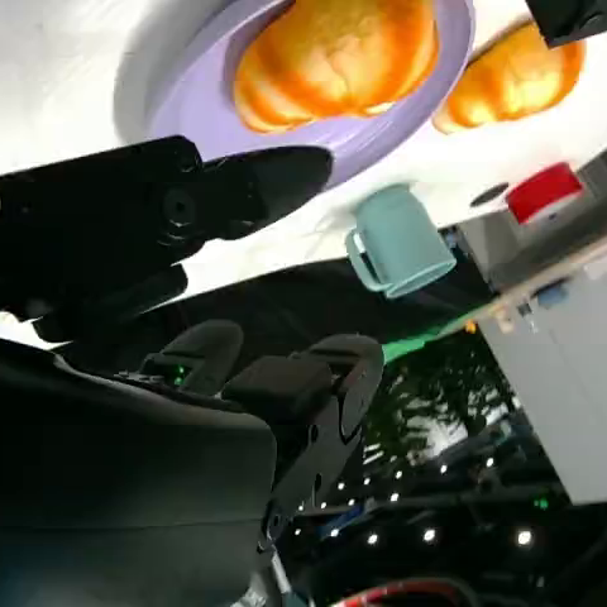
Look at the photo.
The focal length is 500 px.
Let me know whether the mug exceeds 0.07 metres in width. Yes.
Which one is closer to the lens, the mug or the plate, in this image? The plate is nearer the lens.
